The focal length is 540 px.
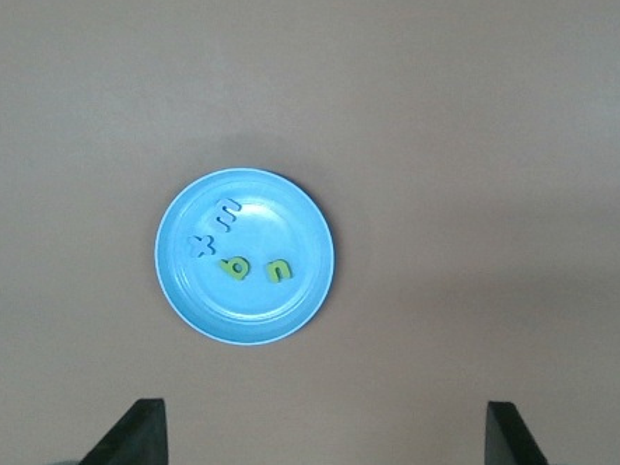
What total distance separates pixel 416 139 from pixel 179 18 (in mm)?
291

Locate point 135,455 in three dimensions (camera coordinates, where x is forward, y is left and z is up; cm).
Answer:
(13.5, 4.2, -5.4)

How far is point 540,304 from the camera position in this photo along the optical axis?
0.61 m

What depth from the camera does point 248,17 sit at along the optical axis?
0.60 meters

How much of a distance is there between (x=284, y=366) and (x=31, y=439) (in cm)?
32.7

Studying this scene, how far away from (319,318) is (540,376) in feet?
0.89

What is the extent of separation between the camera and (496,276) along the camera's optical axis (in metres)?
0.61

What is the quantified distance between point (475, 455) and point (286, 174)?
0.41m

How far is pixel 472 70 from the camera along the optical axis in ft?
1.90

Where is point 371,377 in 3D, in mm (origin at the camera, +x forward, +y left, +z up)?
(639, -74, -171)

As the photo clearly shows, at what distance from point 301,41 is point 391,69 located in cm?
10.3

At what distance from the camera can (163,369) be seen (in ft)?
2.18

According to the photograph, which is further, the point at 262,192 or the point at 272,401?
the point at 272,401

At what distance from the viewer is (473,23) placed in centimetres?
57.2

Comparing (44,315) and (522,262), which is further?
(44,315)

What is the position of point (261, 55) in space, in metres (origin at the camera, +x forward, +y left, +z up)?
(0.601, 0.053, 0.195)

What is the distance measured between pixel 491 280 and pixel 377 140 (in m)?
0.21

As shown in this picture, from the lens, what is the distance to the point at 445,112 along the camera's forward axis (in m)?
0.59

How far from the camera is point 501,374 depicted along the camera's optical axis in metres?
0.62

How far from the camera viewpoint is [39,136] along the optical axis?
639mm

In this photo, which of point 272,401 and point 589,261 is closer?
point 589,261
